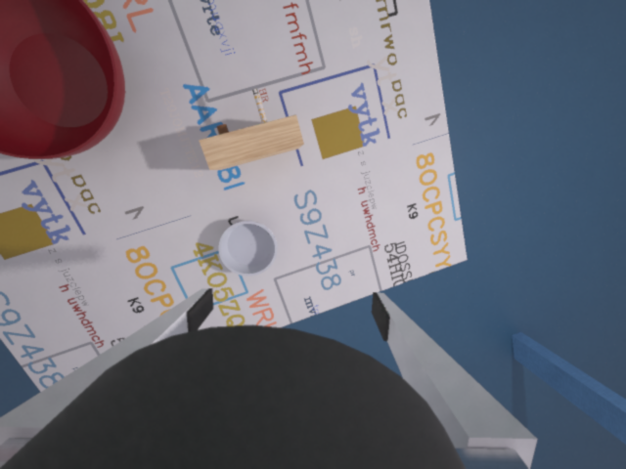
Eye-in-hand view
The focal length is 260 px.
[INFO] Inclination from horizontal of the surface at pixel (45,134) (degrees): 39
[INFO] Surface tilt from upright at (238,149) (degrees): 90
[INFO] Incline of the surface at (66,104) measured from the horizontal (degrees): 0
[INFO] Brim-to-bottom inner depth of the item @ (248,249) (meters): 0.017
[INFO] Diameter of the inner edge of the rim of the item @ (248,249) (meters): 0.056
